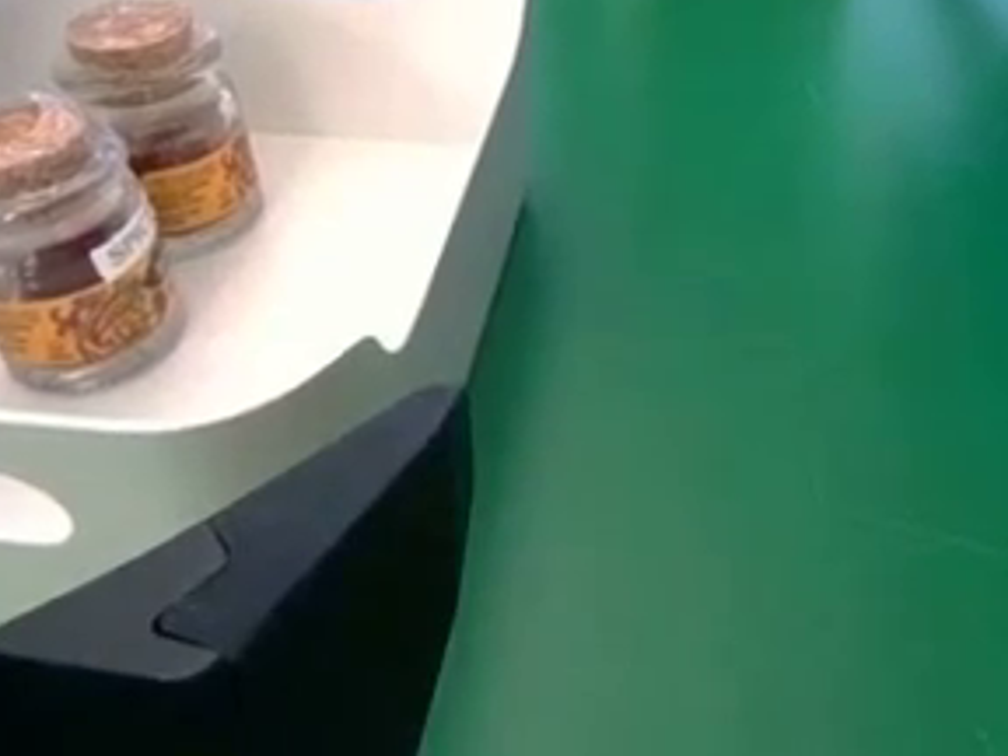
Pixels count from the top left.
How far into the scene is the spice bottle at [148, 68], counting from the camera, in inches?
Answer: 10.6
